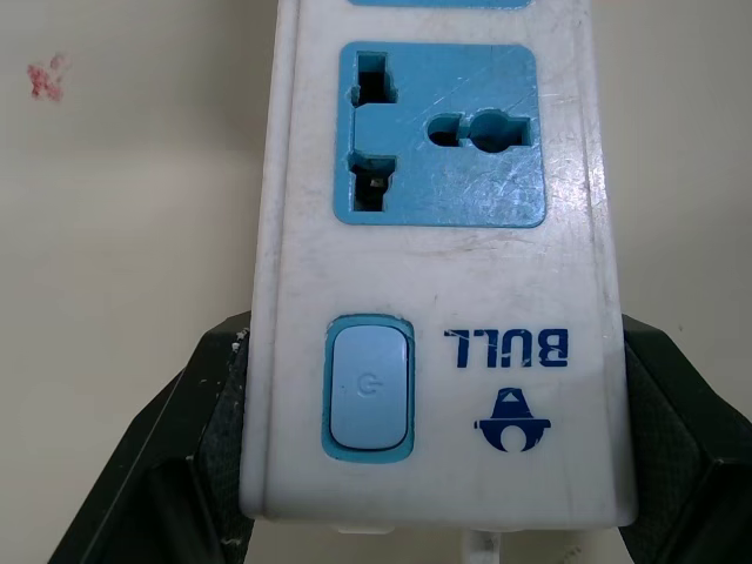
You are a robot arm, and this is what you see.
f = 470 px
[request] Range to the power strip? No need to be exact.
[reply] roughly 3 inches
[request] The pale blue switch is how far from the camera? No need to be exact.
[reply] roughly 3 inches
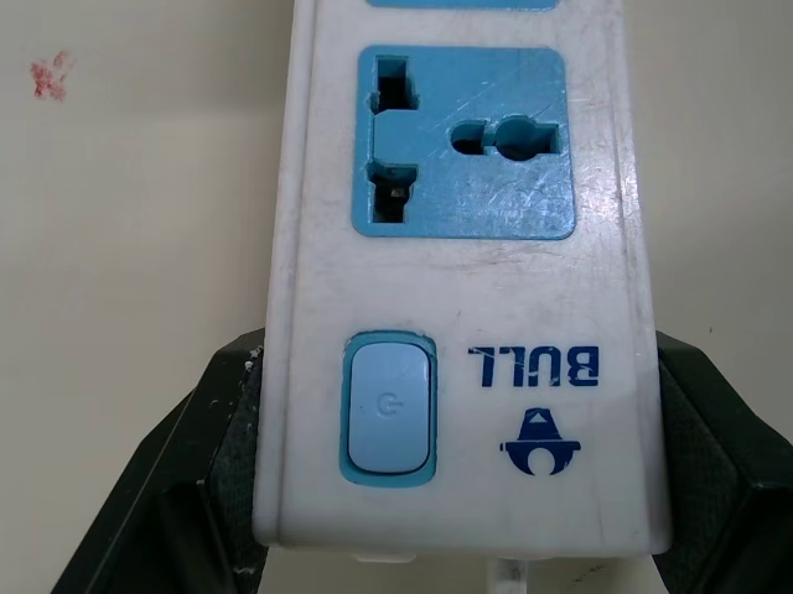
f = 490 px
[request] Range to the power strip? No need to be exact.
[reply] roughly 3 inches
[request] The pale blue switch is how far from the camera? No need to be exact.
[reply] roughly 3 inches
